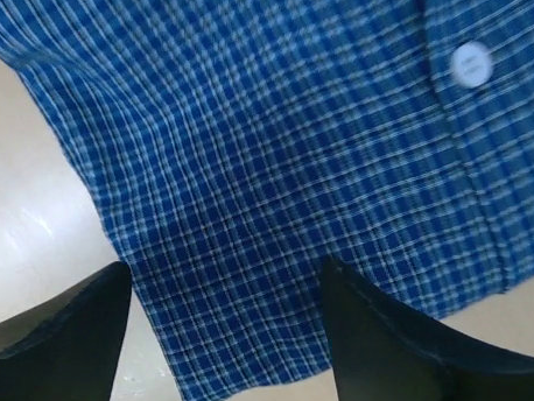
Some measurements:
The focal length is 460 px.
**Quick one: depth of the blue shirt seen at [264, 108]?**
142 millimetres

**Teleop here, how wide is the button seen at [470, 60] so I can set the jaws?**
12 millimetres

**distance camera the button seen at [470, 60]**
134 millimetres

